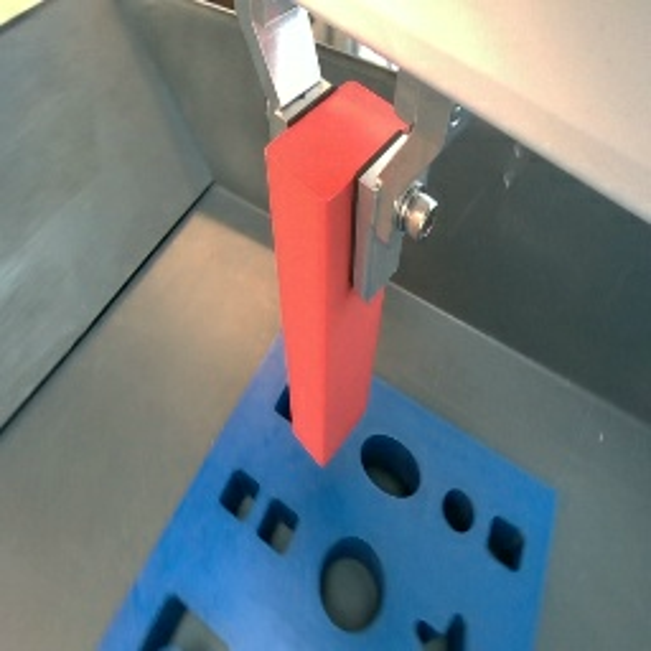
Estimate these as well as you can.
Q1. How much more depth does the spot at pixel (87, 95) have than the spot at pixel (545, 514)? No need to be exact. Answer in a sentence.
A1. Seen from the camera, the spot at pixel (87, 95) lies further off than the spot at pixel (545, 514) by about 137 mm.

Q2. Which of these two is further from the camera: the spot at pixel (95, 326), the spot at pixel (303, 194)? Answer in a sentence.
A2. Looking at the spot at pixel (95, 326) and the spot at pixel (303, 194), the one further back is the spot at pixel (95, 326).

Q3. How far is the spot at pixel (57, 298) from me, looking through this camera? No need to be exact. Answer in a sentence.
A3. The estimated depth of the spot at pixel (57, 298) from the camera is 384 mm.

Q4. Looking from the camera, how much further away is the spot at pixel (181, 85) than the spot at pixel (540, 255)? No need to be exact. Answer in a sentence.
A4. Subtracting the depth of the spot at pixel (540, 255) from that of the spot at pixel (181, 85) gives 108 mm.

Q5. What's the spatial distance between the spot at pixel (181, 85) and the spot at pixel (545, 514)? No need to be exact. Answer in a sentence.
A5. The spot at pixel (181, 85) and the spot at pixel (545, 514) sit about 470 mm from each other.

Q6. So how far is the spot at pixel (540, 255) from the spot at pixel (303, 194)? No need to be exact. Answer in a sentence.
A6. The estimated distance from the spot at pixel (303, 194) to the spot at pixel (540, 255) is 301 mm.

